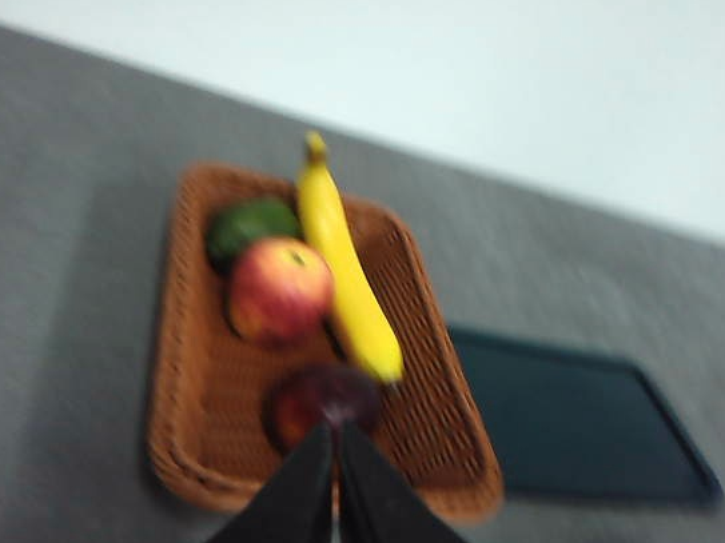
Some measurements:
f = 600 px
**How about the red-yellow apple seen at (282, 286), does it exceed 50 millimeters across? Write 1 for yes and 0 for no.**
1

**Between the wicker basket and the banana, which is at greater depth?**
The banana is deeper.

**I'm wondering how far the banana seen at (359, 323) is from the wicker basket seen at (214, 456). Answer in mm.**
The distance is about 135 millimeters.

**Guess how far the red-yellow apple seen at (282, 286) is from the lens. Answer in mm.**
Looks like 379 millimeters.

